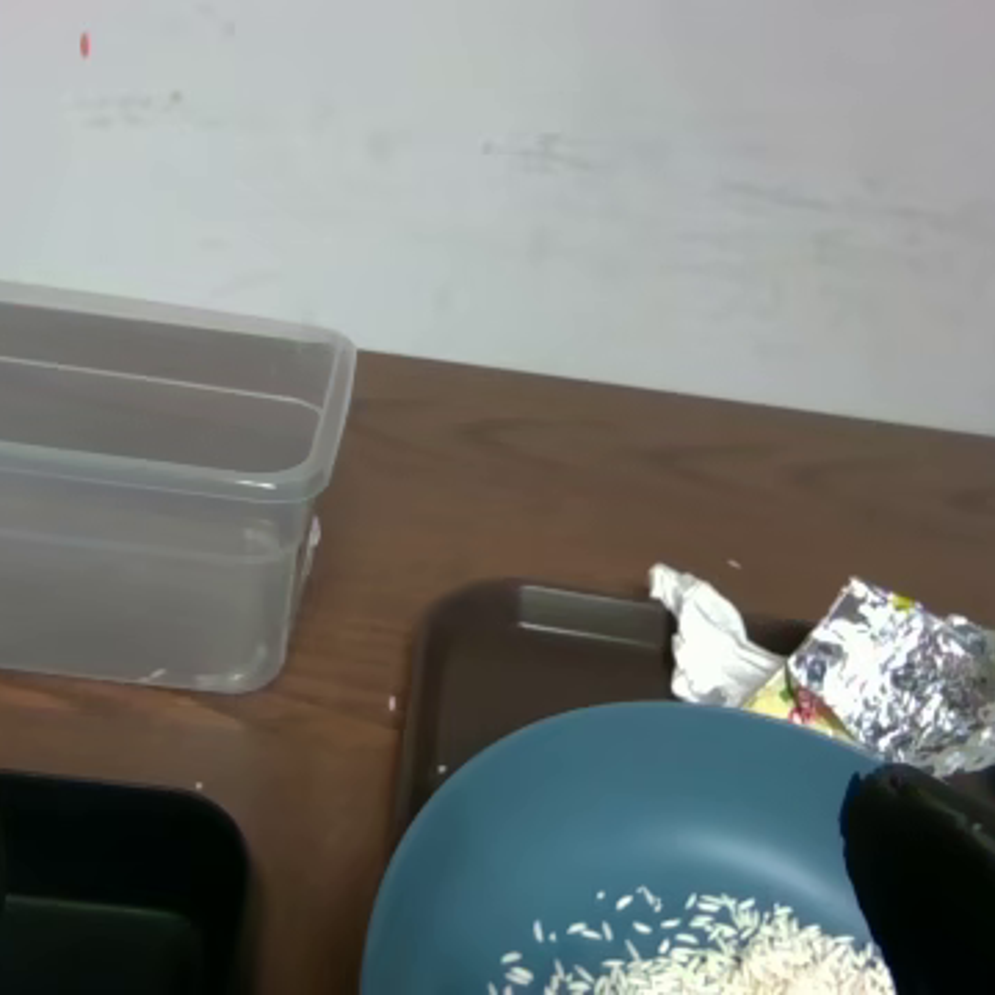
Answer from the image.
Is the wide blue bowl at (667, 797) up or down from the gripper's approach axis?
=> Down.
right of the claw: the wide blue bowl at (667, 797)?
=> Yes.
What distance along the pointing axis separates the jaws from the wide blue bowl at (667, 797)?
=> 0.147 metres.
